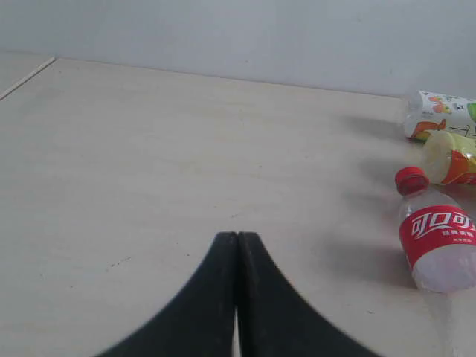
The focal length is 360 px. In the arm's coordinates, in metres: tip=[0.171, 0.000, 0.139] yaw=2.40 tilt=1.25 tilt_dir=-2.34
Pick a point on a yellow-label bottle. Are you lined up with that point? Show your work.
Yellow-label bottle: at (451, 158)
Spot straight below the gripper: below the image
Offset right in the image ≈ 0.252 m
Offset up in the image ≈ 0.252 m
Image right, in the arm's axes = (cos(yaw), sin(yaw)) = (cos(2.40), sin(2.40)) = (-0.737, 0.675)
Image up, in the arm's axes = (-sin(yaw), cos(yaw)) = (-0.675, -0.737)
Move = offset right · image right + offset up · image up = 0.252 · (-0.737, 0.675) + 0.252 · (-0.675, -0.737) = (-0.356, -0.016) m
New position = tip + move = (0.171, 0.000) + (-0.356, -0.016) = (-0.185, -0.016) m
Distance to move = √((-0.356)² + (-0.016)²) = 0.356 m
Lined up (within 0.02 m)? 0.356 ≥ 0.02, so no
